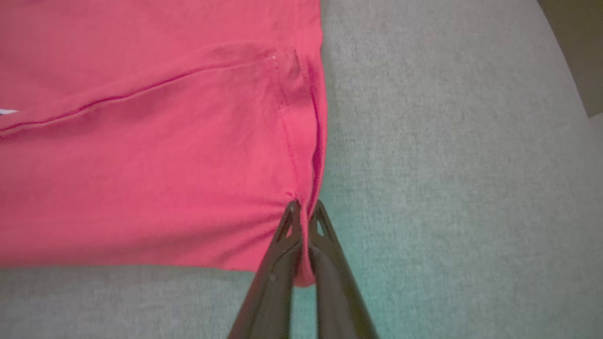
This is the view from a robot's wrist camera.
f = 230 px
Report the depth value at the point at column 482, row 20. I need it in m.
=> 0.175
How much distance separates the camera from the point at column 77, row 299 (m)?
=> 0.102
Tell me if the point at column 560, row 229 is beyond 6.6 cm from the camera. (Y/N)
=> Y
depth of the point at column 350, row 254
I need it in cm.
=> 11.9
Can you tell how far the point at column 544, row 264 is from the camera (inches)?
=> 5.2
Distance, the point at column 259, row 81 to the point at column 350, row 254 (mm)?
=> 105
